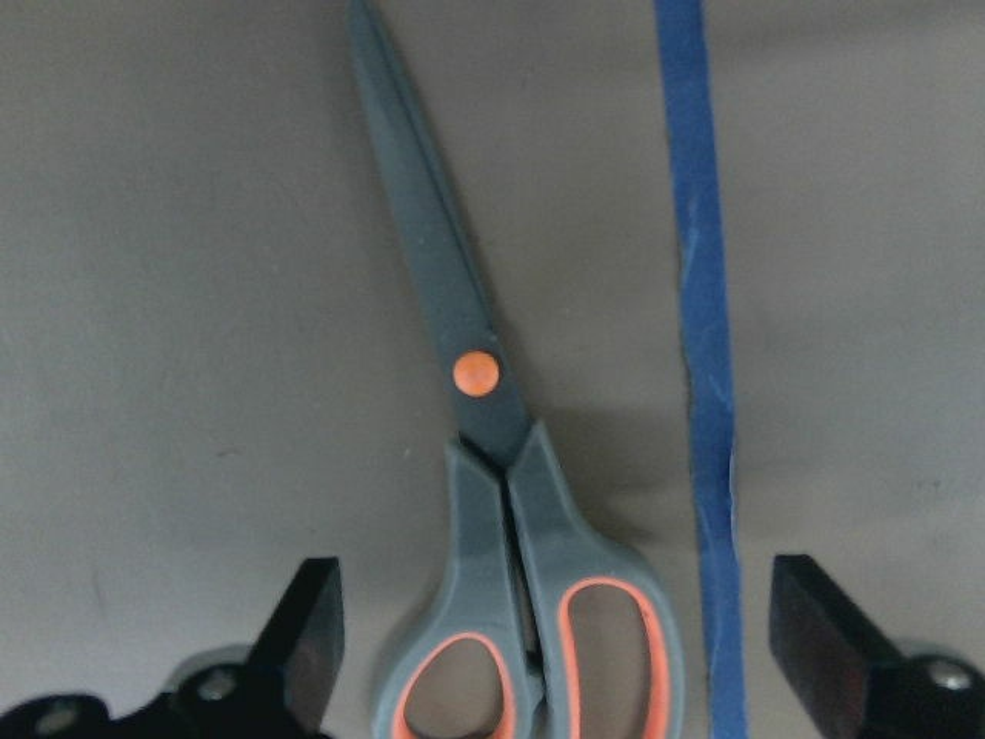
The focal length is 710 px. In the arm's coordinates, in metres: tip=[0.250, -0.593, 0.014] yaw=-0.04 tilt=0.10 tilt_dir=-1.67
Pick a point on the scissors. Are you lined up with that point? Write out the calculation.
Scissors: pixel (508, 488)
Going straight down, the gripper lands at: (547, 591)
Error right in the image ≈ -0.009 m
Error up in the image ≈ 0.026 m
Image right, in the arm's axes = (cos(yaw), sin(yaw)) = (cos(-0.04), sin(-0.04)) = (0.999, -0.040)
Image up, in the arm's axes = (-sin(yaw), cos(yaw)) = (0.040, 0.999)
Move = error right × image right + error up × image up = -0.009 × (0.999, -0.040) + 0.026 × (0.040, 0.999) = (-0.008, 0.026) m
New position = tip + move = (0.250, -0.593) + (-0.008, 0.026) = (0.242, -0.567) m
Distance to move = √((-0.008)² + 0.026²) = 0.027 m
Lined up (within 0.02 m)? 0.027 ≥ 0.02, so no
